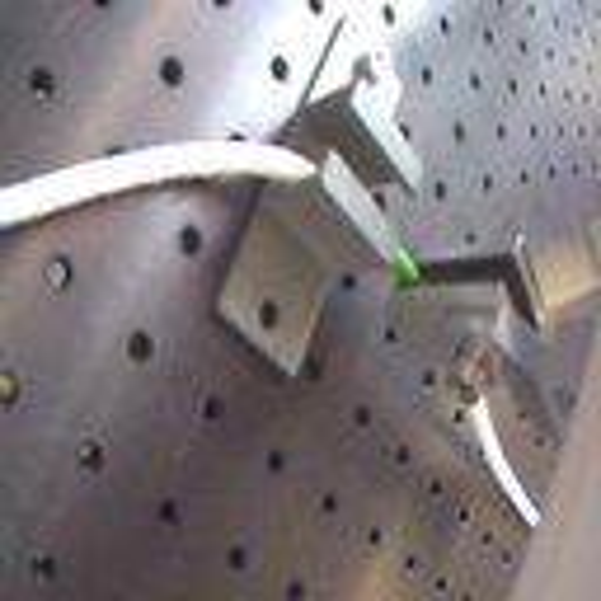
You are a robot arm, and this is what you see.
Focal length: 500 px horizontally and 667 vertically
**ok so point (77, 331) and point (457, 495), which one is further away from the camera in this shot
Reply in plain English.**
Looks like point (457, 495).

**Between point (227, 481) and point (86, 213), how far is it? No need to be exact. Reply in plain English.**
approx 7 centimeters

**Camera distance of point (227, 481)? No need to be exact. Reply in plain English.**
Roughly 13 centimeters from the viewpoint.

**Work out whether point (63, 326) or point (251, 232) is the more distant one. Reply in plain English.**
Point (251, 232) is the more distant one.

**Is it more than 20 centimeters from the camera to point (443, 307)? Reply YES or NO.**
NO

